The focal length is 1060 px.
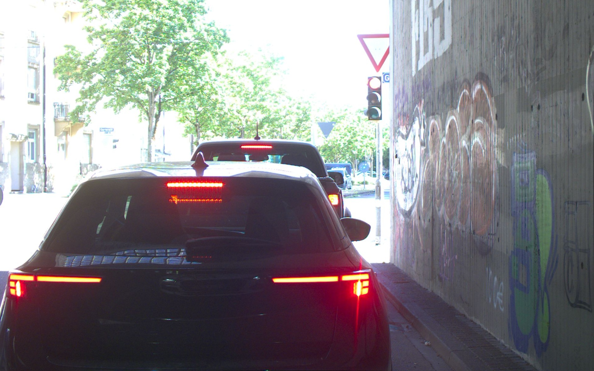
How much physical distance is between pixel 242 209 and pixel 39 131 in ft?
184

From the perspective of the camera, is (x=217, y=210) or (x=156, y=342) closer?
(x=156, y=342)

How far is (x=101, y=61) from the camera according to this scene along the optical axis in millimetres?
56594

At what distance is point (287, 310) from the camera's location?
14.5 feet

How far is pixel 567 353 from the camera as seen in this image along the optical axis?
22.4ft

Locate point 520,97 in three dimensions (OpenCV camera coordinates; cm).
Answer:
(173, -64, 814)

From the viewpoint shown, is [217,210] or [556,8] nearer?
[217,210]

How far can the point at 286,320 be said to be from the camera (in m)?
4.37

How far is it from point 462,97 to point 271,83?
66790mm

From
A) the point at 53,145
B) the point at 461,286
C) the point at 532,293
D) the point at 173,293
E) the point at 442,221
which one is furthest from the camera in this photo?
the point at 53,145

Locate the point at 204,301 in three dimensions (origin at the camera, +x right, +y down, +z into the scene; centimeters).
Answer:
(-37, 48, 430)

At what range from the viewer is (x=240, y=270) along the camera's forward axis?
14.5 ft

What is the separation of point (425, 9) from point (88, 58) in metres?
44.9

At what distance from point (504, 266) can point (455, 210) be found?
2.41m

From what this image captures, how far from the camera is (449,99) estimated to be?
1138cm

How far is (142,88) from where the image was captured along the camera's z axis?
53886mm

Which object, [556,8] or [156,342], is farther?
[556,8]

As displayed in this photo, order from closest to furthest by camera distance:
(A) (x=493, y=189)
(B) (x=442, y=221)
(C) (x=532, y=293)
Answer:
(C) (x=532, y=293)
(A) (x=493, y=189)
(B) (x=442, y=221)

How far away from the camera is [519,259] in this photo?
8.26m

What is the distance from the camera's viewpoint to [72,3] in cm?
6158

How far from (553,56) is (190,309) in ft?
12.7

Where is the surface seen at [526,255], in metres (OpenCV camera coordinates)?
(1.72, 0.55, 7.89)

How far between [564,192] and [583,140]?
587mm
